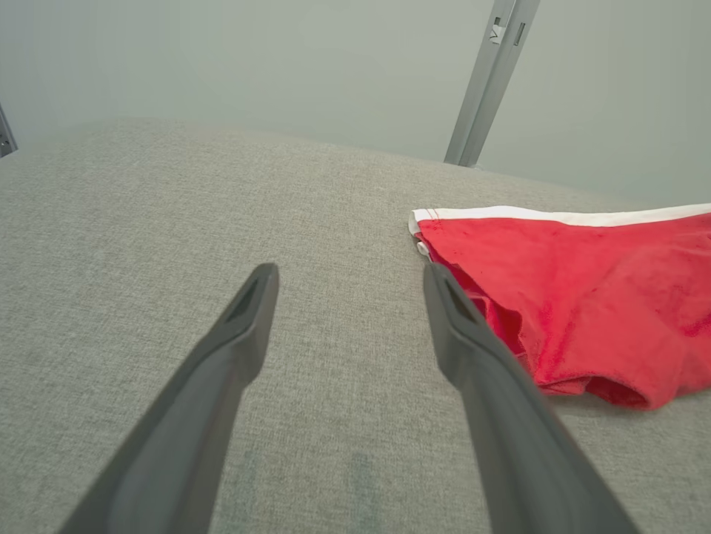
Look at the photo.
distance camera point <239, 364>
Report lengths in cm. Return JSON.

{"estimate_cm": 7.5}

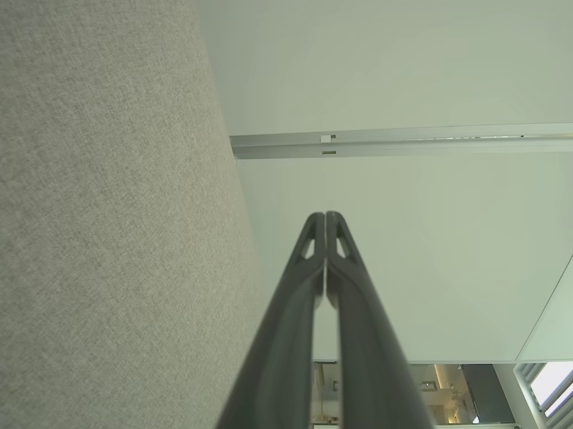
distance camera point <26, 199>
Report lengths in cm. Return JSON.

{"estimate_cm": 14.1}

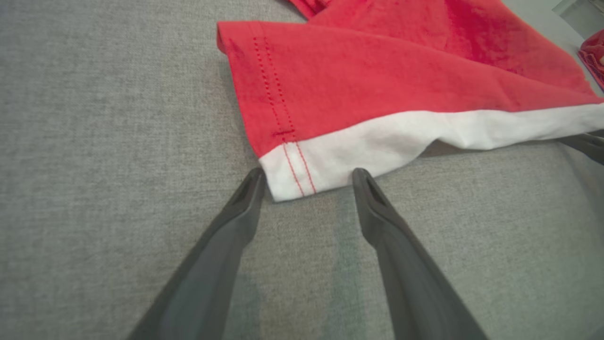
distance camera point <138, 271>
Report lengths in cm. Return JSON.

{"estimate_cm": 7.9}

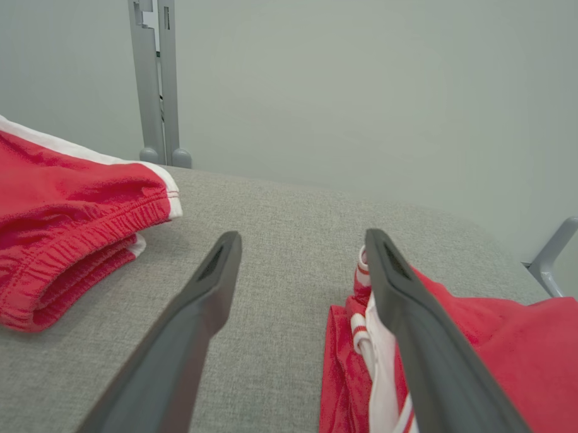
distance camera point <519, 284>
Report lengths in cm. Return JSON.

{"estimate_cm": 29.0}

